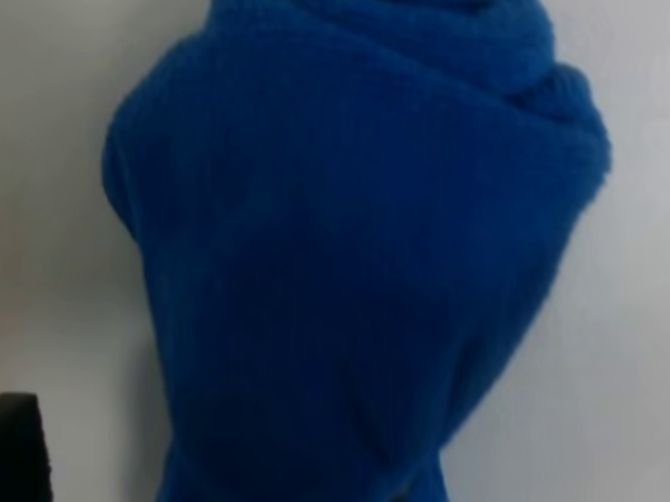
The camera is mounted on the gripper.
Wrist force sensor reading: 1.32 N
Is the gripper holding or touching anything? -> It isn't clear from this view whether the gripper is touching anything.
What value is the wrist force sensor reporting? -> The wrist force sensor is reporting 1.32 N.
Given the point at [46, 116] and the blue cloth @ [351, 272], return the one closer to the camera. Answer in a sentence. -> The blue cloth @ [351, 272] is in front.
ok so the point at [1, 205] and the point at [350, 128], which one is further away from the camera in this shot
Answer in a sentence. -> I think the point at [1, 205].
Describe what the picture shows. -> A blurry close-up shows a soft, bunched-up piece of fabric on a pale surface, with a dark object at the lower left edge.
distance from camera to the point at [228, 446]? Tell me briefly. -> Close to 0.109 m.
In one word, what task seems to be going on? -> Unclear
